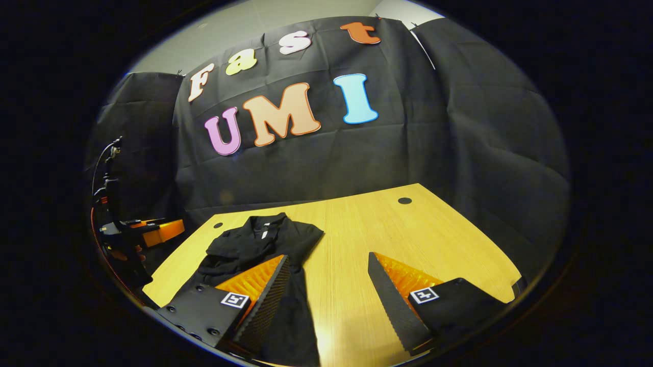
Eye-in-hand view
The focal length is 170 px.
Question: Where along the depth axis is the table at (407, 240), counting from the camera? Use a full sentence.
Answer: In camera coordinates, the table at (407, 240) has a depth of 14.9 in.

Question: i need the depth for pixel (306, 299)
Use a full sentence.
Answer: From the lens, pixel (306, 299) is about 10.9 in away.

Question: Pixel (361, 146) or pixel (204, 169): which one is farther away from the camera? Use a full sentence.
Answer: Comparing how far pixel (361, 146) and pixel (204, 169) are from the camera, the farther is pixel (204, 169).

Question: How far is pixel (223, 96) from me, looking through this camera? Use a full sentence.
Answer: Looking through the camera, pixel (223, 96) is about 27.6 in away.

Question: Figure out whether pixel (399, 229) or pixel (260, 149) is nearer the camera. Use a full sentence.
Answer: Of pixel (260, 149) and pixel (399, 229), the shallower in depth is pixel (399, 229).

Question: What is the depth value of pixel (215, 172)? Use a full sentence.
Answer: The range from the camera to pixel (215, 172) is 36.8 in.

Question: I want to know how far pixel (260, 149) is from the table at (407, 240). Use a full sentence.
Answer: Measured in 3D, the distance from pixel (260, 149) to the table at (407, 240) is 33.0 in.

Question: What's the spatial distance between pixel (223, 96) and pixel (204, 169)? Use a full sentence.
Answer: A straight line from pixel (223, 96) to pixel (204, 169) would be 22.6 in long.

